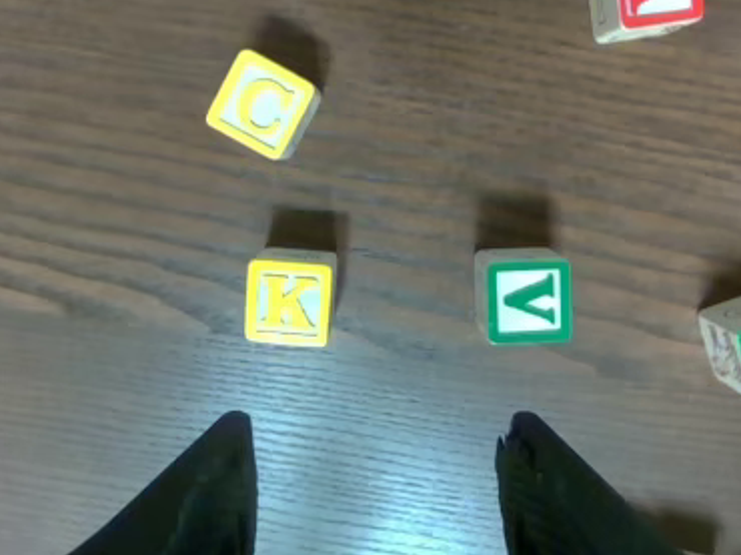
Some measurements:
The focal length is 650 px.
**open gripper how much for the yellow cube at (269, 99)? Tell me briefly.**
1.3 inches

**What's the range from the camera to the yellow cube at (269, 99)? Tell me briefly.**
About 8.9 inches.

